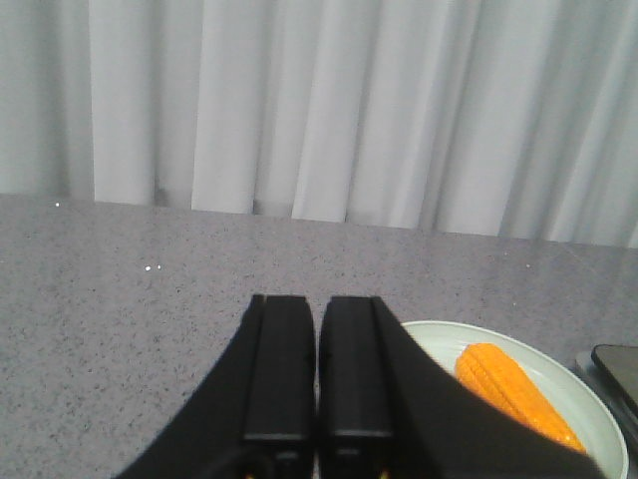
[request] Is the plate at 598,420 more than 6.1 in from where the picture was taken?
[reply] Yes.
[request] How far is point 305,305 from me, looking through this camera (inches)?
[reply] Around 4.4 in.
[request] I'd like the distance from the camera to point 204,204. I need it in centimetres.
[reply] Around 71.9 cm.
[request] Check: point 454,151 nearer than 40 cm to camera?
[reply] No.
